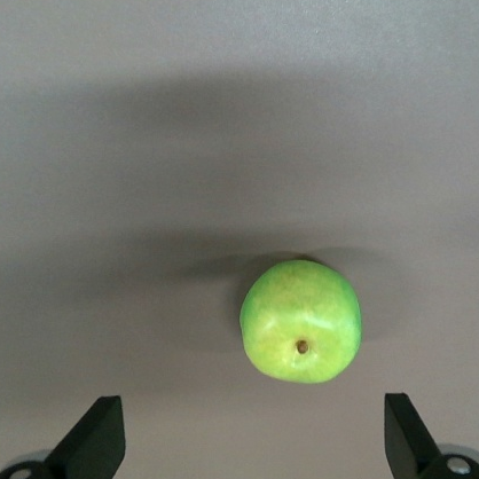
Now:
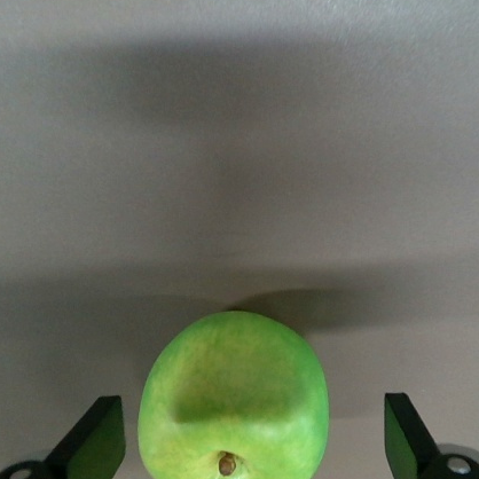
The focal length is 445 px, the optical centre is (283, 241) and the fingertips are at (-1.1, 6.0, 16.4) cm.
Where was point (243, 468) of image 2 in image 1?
[311, 350]
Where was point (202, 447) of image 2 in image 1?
[290, 332]
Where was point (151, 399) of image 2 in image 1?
[254, 308]
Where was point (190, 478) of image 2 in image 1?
[280, 356]
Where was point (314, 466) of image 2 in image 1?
[356, 348]
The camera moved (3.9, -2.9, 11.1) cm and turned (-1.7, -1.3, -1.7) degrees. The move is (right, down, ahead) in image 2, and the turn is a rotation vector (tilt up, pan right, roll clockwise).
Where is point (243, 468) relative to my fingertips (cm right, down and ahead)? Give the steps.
Same point in image 1: (311, 350)
Lens distortion: small
Corrected for the turn = (311, 350) rotated by (1.7, 1.3, 1.7) degrees = (318, 337)
Disparity in y = 337 − 468 = -131 px
Pixels from centre = 337 − 241 = 96 px
Depth = (focal length × move down − pixels from centre × move ahead) ÷ disparity = (445 × (-2.9) − 96 × 11.1) ÷ (-131) = (-1290.5 − 1065.6) ÷ (-131) = -2356.1 ÷ (-131) = 18.0 cm
Right of the camera = (x − centre x) × depth ÷ focal length = (243 − 283) × 18.0 ÷ 445 = -1.6 cm
Down from the camera = (y − centre y) × depth ÷ focal length = (468 − 241) × 18.0 ÷ 445 = 9.2 cm
From the fingertips = (right, down, depth) − fingertips = (-1.6, 9.2, 18.0) − (-1.1, 6.0, 16.4) = (-0.5, 3.2, 1.6) cm
Between the fingers? no
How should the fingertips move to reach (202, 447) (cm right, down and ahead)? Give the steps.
Same point in image 1: (290, 332)
Lens distortion: small
Corrected for the turn = (290, 332) rotated by (1.7, 1.3, 1.7) degrees = (298, 319)
Disparity in y = 319 − 447 = -128 px
Pixels from centre = 319 − 241 = 78 px
Depth = (focal length × move down − pixels from centre × move ahead) ÷ disparity = (445 × (-2.9) − 78 × 11.1) ÷ (-128) = (-1290.5 − 865.8) ÷ (-128) = -2156.3 ÷ (-128) = 16.8 cm
Right of the camera = (x − centre x) × depth ÷ focal length = (202 − 283) × 16.8 ÷ 445 = -3.1 cm
Down from the camera = (y − centre y) × depth ÷ focal length = (447 − 241) × 16.8 ÷ 445 = 7.8 cm
From the fingertips = (right, down, depth) − fingertips = (-3.1, 7.8, 16.8) − (-1.1, 6.0, 16.4) = (-2.0, 1.8, 0.4) cm
Between the fingers? no
